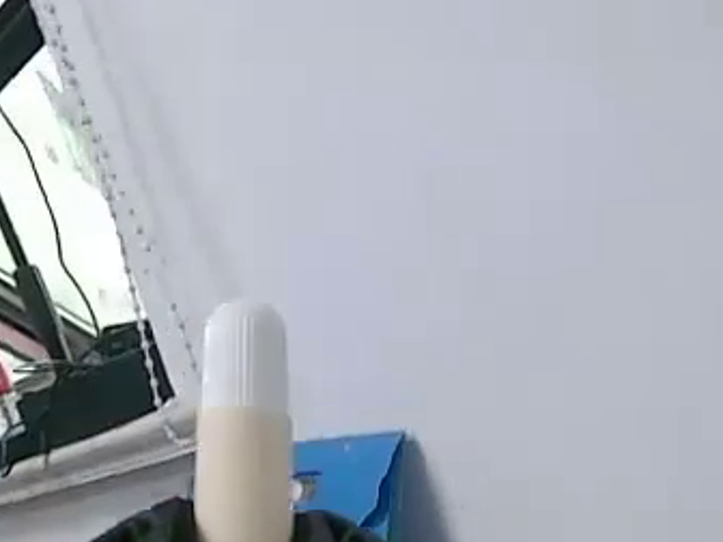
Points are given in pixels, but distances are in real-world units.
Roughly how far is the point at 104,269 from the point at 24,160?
0.14m

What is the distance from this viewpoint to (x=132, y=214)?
0.65 metres

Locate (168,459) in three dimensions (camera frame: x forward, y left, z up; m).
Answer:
(0.645, 0.131, -0.128)

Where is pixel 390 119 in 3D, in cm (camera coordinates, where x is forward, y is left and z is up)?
(50.9, -1.5, 7.8)

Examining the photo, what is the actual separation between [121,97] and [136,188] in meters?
0.06

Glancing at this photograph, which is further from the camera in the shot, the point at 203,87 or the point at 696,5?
the point at 203,87

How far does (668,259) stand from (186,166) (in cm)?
31.9

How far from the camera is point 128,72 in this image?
64.2 cm

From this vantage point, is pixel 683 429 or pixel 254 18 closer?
pixel 683 429

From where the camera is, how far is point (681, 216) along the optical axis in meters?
0.42

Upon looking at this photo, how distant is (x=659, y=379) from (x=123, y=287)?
54.5 centimetres

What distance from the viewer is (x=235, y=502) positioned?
12.6cm

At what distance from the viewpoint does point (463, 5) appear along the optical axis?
0.47 metres

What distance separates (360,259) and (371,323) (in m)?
0.04

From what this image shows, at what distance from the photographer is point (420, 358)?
0.52 meters

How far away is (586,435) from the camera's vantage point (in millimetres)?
460

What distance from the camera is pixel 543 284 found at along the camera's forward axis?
1.523 feet

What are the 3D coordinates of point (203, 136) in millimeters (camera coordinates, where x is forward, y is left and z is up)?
(605, 98, 83)

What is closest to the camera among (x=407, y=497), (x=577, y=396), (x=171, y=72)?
(x=577, y=396)

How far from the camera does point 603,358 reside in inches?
17.66

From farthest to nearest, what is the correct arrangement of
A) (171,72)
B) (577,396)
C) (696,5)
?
(171,72) > (577,396) > (696,5)

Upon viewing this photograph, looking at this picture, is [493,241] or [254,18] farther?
[254,18]

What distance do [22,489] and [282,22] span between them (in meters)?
0.48
